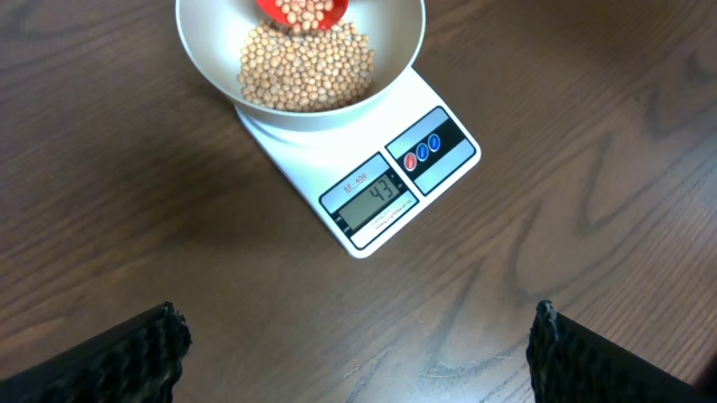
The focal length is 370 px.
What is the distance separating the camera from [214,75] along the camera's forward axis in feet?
0.813

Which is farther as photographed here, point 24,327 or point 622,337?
point 622,337

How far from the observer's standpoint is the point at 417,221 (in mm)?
316

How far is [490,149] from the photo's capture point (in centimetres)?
34.2

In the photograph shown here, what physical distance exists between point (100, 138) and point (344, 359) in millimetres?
273

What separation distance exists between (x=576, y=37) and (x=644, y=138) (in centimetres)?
12.8

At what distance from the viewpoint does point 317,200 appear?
0.957ft

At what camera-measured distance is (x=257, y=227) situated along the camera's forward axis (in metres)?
0.299

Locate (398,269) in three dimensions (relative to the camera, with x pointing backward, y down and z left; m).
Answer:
(-0.303, 0.056, -0.031)

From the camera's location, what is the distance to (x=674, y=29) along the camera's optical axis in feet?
1.333

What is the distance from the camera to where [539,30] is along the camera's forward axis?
386 mm

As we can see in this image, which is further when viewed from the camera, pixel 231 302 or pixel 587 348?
pixel 231 302

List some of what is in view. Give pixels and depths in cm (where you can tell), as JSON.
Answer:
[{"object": "scale", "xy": [441, 178], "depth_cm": 31.6}, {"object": "scoop", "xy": [303, 11]}]

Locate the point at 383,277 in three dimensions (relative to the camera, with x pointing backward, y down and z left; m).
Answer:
(-0.300, 0.062, -0.019)

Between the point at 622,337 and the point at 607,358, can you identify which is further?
the point at 622,337

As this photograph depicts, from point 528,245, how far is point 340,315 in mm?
175

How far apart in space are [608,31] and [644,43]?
0.042 metres

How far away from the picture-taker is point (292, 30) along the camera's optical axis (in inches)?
12.01
